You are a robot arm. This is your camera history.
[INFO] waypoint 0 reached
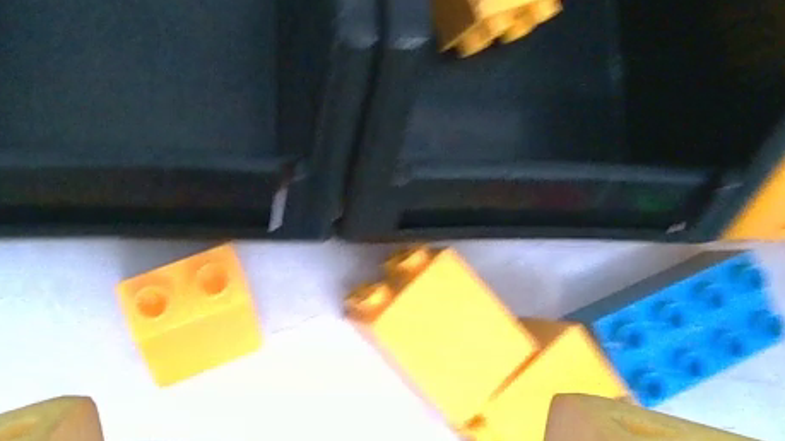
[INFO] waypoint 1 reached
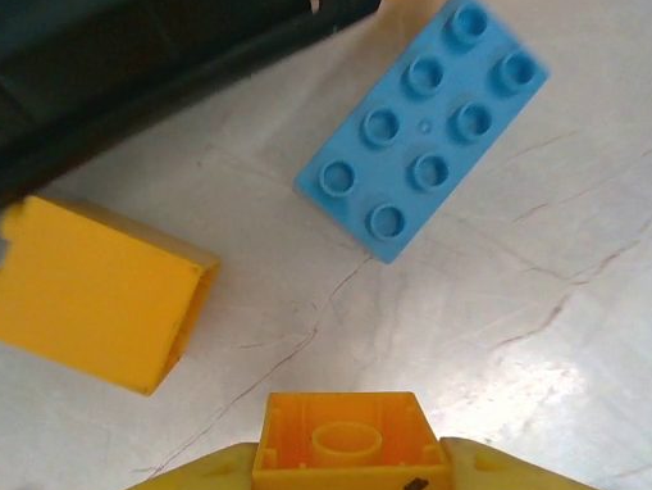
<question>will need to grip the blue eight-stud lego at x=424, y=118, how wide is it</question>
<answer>3.1 cm.</answer>
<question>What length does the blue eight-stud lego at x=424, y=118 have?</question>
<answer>6.3 cm.</answer>
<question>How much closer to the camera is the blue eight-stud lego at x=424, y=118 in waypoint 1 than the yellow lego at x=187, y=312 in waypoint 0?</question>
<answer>5.1 cm.</answer>
